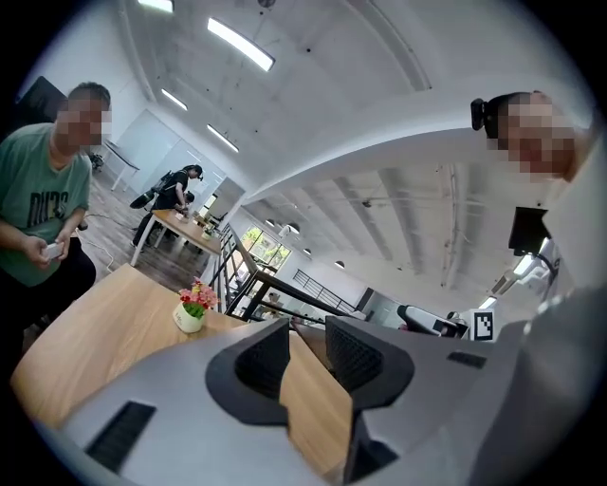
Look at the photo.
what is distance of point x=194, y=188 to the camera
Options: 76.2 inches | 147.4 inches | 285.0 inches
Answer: 147.4 inches
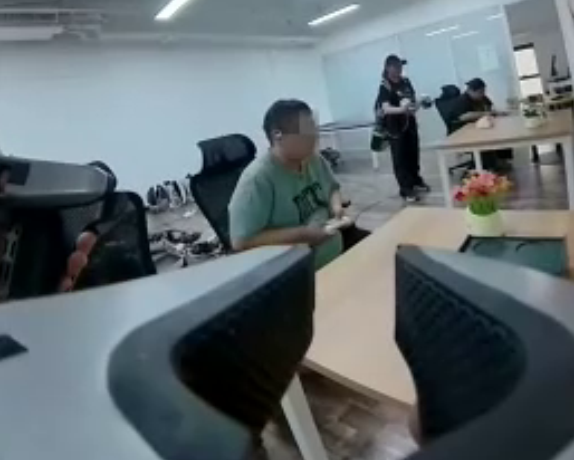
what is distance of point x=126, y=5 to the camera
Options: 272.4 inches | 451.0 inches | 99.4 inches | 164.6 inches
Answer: 164.6 inches
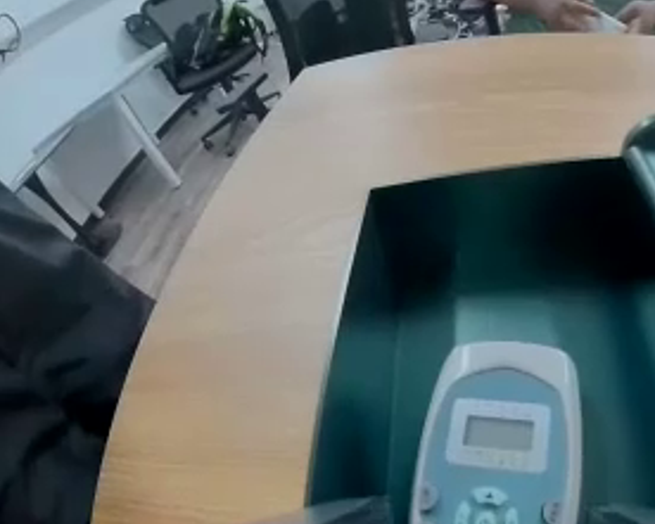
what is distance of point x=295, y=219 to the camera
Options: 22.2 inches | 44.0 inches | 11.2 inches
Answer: 11.2 inches
